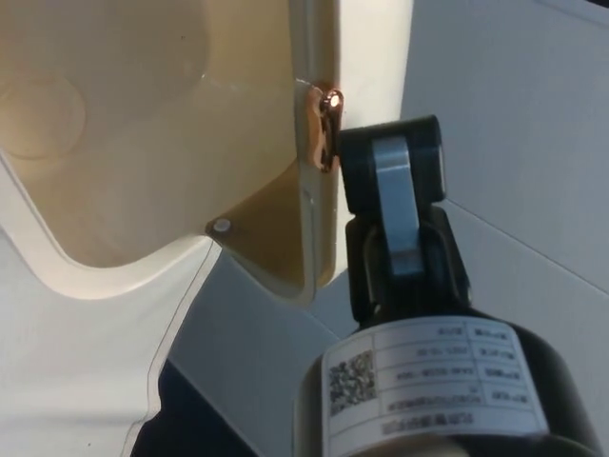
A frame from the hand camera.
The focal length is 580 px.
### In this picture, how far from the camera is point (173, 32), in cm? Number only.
47.9

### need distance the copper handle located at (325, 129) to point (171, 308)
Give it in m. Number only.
0.487

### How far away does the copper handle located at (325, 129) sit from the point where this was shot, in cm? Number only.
24.7

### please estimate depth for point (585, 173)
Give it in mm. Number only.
1056

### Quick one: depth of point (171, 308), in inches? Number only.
27.0

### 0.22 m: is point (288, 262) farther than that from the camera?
Yes.

